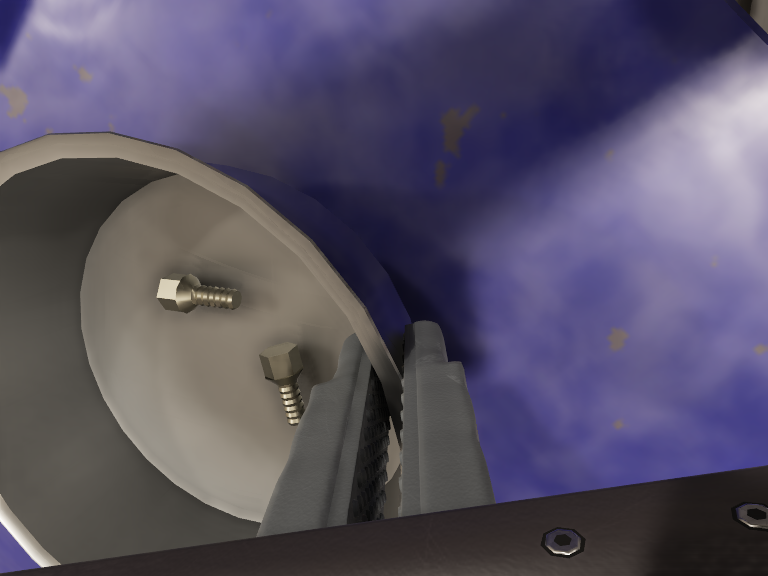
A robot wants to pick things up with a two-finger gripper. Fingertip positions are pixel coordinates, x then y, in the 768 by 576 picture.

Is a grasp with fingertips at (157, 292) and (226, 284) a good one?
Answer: No

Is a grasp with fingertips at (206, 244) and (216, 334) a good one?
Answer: Yes

